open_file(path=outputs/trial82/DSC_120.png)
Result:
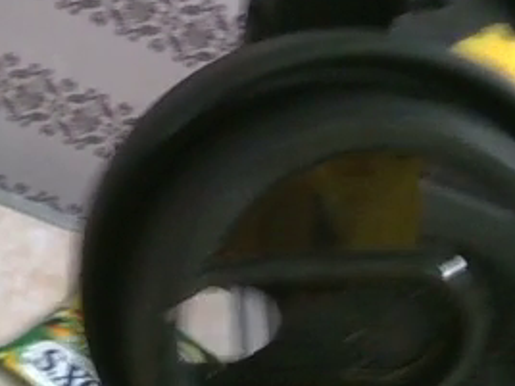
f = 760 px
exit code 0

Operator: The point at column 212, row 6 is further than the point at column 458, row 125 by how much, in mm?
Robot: 575mm
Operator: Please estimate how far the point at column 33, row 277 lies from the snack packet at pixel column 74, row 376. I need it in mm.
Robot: 131mm
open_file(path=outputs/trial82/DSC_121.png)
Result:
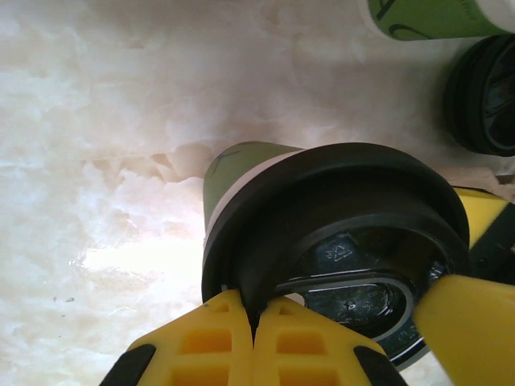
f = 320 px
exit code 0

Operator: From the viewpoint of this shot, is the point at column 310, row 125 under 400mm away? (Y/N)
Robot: Y
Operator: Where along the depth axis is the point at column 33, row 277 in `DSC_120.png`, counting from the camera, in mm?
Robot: 643mm
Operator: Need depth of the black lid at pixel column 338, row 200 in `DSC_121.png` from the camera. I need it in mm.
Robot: 79mm
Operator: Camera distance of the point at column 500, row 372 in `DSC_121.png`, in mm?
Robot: 61mm
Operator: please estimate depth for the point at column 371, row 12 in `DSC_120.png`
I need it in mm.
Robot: 166mm
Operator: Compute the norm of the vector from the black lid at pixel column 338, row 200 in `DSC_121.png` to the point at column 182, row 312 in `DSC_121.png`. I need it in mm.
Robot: 209mm
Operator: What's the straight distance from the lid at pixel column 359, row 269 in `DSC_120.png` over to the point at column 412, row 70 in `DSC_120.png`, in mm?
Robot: 31mm
